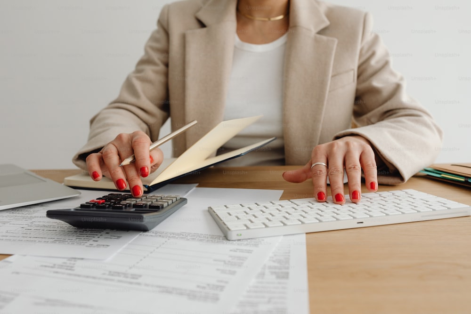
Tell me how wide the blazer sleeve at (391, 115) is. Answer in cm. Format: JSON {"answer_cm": 15.3}
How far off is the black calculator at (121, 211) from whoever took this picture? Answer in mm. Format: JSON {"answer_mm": 466}
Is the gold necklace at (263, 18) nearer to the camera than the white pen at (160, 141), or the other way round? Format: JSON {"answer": "white pen"}
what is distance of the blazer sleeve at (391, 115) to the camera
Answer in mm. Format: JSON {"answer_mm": 834}
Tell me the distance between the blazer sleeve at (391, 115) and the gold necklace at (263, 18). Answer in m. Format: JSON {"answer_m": 0.340}
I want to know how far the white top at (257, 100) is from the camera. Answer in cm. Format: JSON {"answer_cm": 94.9}
